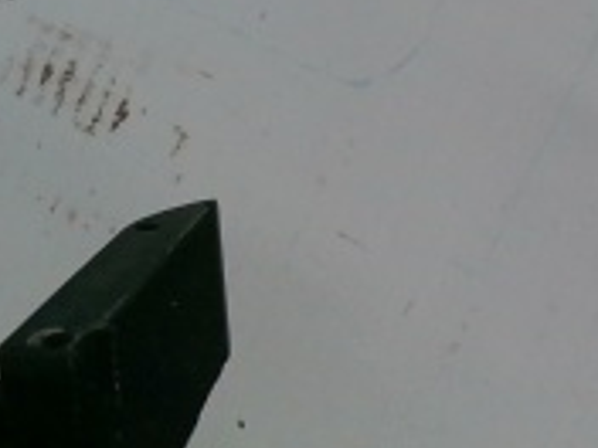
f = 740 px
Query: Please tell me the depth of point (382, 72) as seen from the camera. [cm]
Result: 34.0 cm
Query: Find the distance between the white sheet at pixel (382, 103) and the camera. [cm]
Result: 34.0 cm
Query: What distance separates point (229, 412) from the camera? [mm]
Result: 354 mm
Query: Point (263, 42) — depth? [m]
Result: 0.356 m
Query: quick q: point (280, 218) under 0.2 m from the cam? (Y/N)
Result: N
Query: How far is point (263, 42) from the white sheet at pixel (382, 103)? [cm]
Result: 6.5 cm
